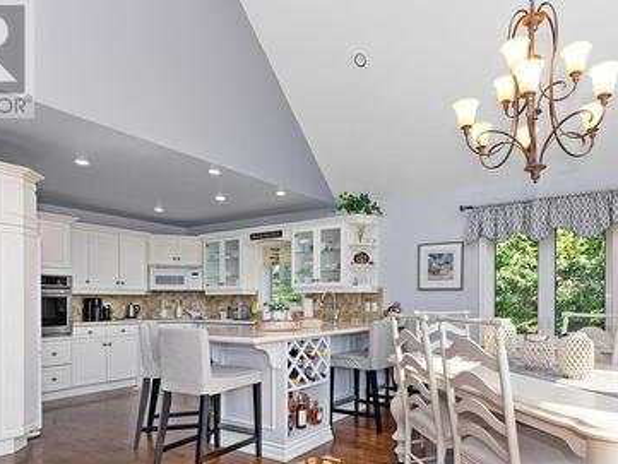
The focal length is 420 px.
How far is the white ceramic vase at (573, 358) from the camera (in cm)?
201.0
